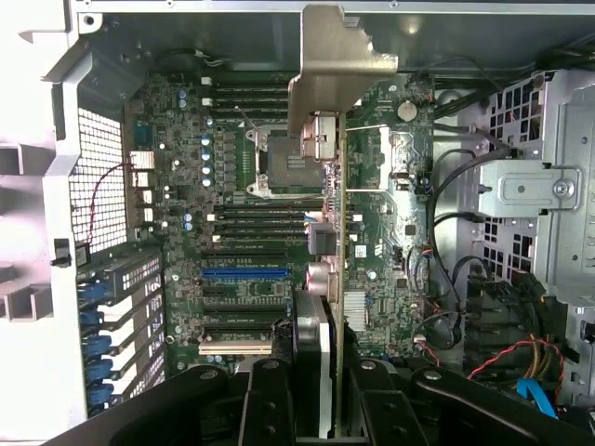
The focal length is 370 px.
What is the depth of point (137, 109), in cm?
34.8
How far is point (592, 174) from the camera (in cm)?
30.3
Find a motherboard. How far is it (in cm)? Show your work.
Position in the image: (251, 218)
Edges: (145, 225), (423, 207)
Apparent size = √((423 − 145)² + (225 − 207)²) = 279 px
Physical size ≈ 29.1 cm
Depth = focal length × physical size / apparent size = 370 × 29.1 / 279 = 38.6 cm
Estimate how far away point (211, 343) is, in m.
0.39
